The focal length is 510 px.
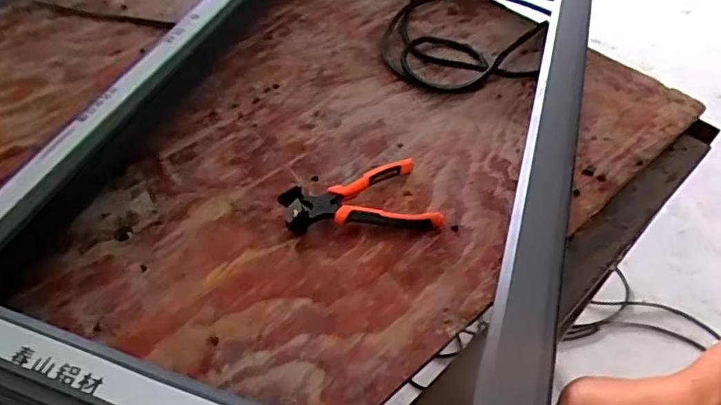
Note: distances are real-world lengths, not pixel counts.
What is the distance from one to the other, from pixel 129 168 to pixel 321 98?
0.256 m

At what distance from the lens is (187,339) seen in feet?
1.516

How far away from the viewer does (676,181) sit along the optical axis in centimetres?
64.8

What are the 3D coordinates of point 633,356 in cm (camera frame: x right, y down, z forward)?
(66.5, 37.5, 125.0)

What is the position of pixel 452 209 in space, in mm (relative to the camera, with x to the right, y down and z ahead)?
(103, 7, 577)

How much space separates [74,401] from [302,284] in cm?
21.2

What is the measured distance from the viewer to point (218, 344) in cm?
45.5

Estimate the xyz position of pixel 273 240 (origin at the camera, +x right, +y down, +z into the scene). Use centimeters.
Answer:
(-9.1, 3.9, 53.9)

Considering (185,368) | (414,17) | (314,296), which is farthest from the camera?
(414,17)

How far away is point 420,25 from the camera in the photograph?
0.826 meters

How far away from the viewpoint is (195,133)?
0.630m

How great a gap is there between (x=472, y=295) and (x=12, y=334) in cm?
38.6

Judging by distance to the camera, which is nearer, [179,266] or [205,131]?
[179,266]

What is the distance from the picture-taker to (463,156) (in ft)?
2.072

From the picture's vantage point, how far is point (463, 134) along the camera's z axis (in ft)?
2.161

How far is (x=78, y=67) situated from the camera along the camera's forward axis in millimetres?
696

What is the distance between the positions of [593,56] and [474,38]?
0.598 ft

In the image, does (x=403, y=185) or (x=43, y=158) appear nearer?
(x=43, y=158)

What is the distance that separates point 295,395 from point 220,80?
0.446m

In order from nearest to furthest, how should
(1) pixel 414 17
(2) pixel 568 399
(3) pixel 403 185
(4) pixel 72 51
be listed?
1. (2) pixel 568 399
2. (3) pixel 403 185
3. (4) pixel 72 51
4. (1) pixel 414 17

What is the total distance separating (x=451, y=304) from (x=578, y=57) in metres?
0.439

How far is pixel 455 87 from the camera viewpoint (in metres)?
0.729

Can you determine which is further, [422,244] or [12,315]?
[422,244]
